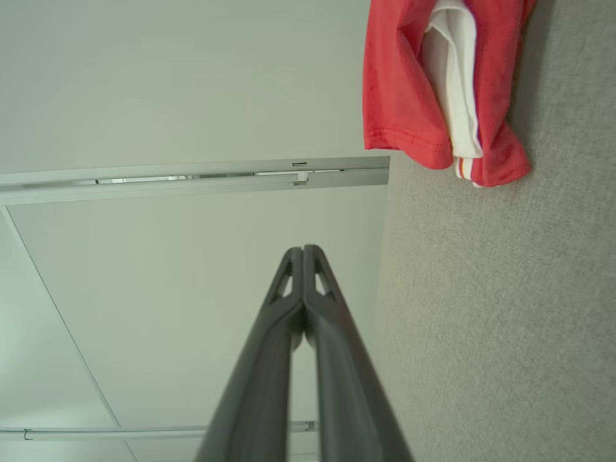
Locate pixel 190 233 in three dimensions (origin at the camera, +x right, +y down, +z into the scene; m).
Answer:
(-0.255, 0.006, 0.677)

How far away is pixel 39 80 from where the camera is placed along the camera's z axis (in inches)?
20.55

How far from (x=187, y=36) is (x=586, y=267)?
601mm

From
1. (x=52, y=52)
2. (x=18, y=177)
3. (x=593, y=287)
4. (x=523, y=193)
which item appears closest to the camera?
(x=593, y=287)

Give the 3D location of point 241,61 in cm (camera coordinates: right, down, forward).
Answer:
(-11.3, -29.3, 53.3)

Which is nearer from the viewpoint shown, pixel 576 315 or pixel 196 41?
pixel 576 315

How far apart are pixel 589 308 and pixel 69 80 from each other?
0.734 metres

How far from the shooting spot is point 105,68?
20.58 inches

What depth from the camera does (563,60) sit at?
0.139m

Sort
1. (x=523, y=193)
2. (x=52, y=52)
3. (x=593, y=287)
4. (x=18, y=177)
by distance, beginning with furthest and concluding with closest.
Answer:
(x=18, y=177) > (x=52, y=52) > (x=523, y=193) > (x=593, y=287)

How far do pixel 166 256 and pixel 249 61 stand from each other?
1.458 feet

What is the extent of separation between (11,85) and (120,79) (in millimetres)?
206

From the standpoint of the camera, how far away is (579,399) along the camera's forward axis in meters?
0.140

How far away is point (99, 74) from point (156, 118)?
11.6 centimetres

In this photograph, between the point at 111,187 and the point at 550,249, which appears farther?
the point at 111,187

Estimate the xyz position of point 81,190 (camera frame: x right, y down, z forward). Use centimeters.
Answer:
(-46.2, -8.3, 61.5)

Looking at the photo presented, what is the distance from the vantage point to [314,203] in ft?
2.210

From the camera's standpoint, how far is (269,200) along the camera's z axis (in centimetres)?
65.7

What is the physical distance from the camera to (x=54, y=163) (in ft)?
1.926

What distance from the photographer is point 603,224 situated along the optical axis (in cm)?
12.8

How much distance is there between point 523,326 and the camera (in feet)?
0.552

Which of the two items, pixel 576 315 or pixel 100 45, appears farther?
pixel 100 45

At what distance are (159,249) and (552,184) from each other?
27.74 inches
